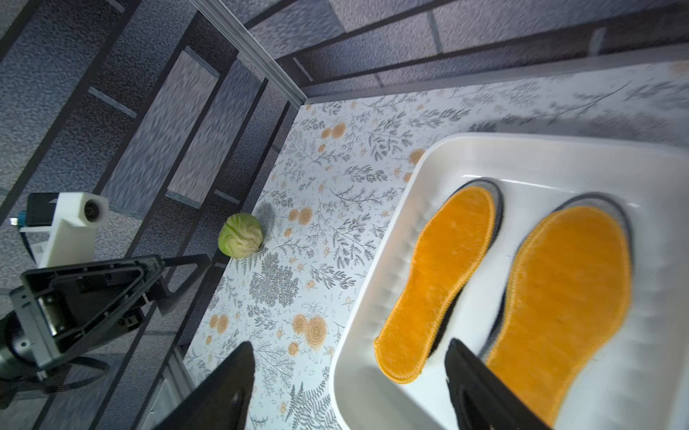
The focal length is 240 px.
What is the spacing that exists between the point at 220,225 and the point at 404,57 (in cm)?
58.6

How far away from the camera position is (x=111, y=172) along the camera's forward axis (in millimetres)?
482

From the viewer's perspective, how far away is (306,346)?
0.405 m

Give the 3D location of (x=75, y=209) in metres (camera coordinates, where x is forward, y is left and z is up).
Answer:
(0.226, 0.255, 0.007)

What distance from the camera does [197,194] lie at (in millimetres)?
604

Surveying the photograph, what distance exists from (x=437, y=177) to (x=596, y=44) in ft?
0.896

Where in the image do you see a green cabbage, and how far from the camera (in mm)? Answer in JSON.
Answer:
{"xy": [241, 240], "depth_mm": 519}

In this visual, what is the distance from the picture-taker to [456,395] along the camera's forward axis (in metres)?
0.091

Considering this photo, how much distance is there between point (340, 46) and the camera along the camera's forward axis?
51.9cm

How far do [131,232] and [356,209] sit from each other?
1.625 ft

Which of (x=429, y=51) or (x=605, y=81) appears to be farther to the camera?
(x=429, y=51)

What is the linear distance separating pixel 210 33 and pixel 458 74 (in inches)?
21.92

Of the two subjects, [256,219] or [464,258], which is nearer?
[464,258]

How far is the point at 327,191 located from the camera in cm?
50.8

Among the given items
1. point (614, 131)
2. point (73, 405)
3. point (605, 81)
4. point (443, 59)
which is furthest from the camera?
point (73, 405)

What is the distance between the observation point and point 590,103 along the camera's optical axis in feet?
0.973

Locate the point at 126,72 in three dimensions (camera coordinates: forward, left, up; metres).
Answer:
(0.471, 0.432, 0.263)

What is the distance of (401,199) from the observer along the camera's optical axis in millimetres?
315
